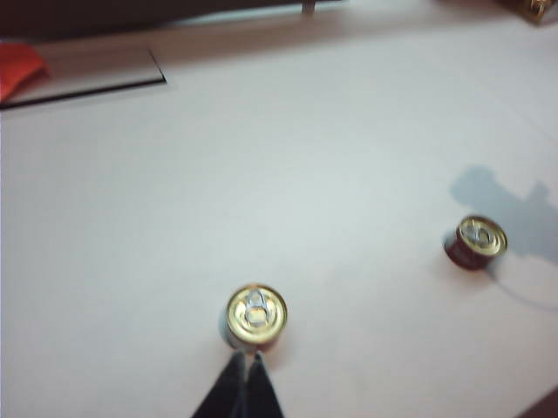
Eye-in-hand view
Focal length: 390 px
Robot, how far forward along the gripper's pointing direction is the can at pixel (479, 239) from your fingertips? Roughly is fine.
0.30m.
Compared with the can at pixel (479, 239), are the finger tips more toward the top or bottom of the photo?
Bottom.
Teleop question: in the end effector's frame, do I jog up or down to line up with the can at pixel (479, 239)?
Down.
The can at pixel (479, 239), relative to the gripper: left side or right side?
Right.
